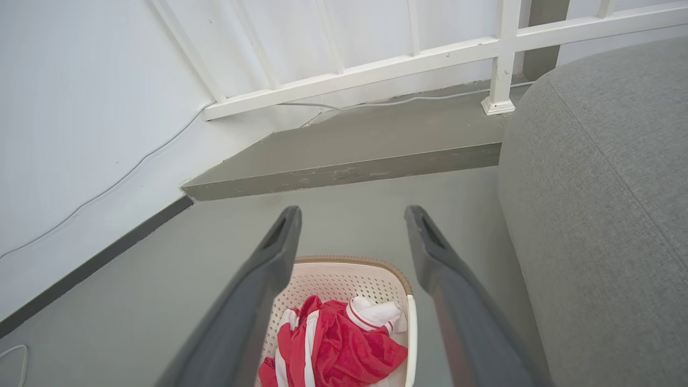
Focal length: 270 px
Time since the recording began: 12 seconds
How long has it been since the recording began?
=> It has been 12 seconds since the recording began.
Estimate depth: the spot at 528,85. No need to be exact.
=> Approx. 75 cm
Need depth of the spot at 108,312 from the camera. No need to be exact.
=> Approx. 69 cm
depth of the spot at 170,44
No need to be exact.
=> Approx. 70 cm
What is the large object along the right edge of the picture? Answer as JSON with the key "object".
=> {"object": "grey upholstered furniture"}
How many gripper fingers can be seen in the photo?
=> Two gripper fingers
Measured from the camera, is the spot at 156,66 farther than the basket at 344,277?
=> Yes
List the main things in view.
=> Laundry basket, red and white clothing, gripper fingers, white railing, grey upholstered furniture, cable, grey step
